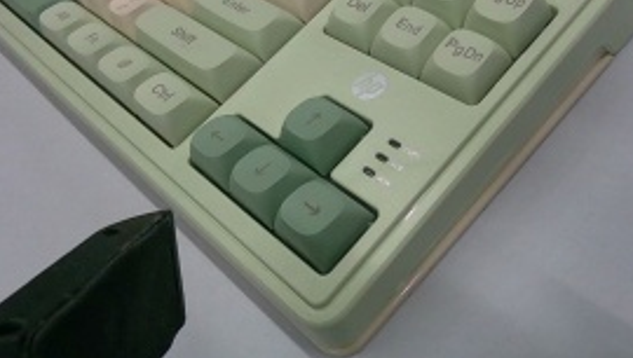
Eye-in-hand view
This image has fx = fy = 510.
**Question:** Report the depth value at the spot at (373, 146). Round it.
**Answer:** 5in.

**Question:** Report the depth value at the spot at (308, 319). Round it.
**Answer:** 5in.

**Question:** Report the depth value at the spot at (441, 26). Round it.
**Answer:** 5in.

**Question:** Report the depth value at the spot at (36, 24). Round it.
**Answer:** 8in.

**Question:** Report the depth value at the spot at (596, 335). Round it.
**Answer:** 4in.

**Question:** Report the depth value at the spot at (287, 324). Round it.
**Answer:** 5in.

